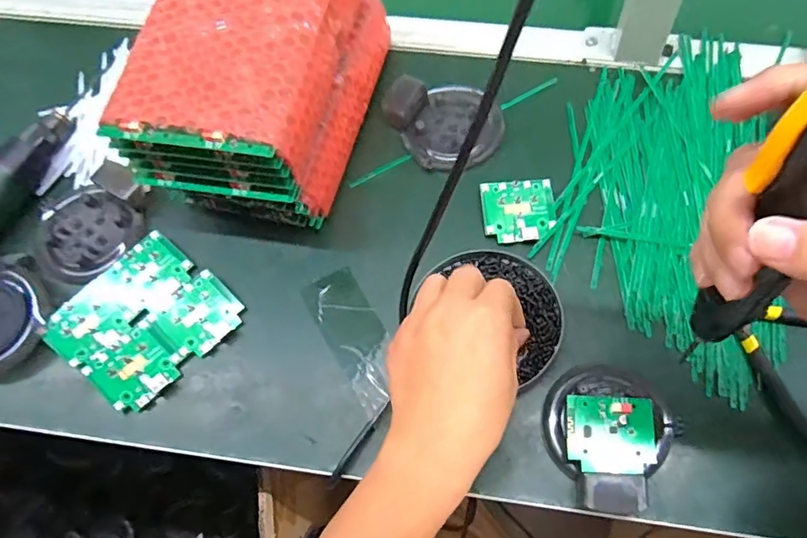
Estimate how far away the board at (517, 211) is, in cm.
42.1
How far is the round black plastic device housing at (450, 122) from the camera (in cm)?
45.0
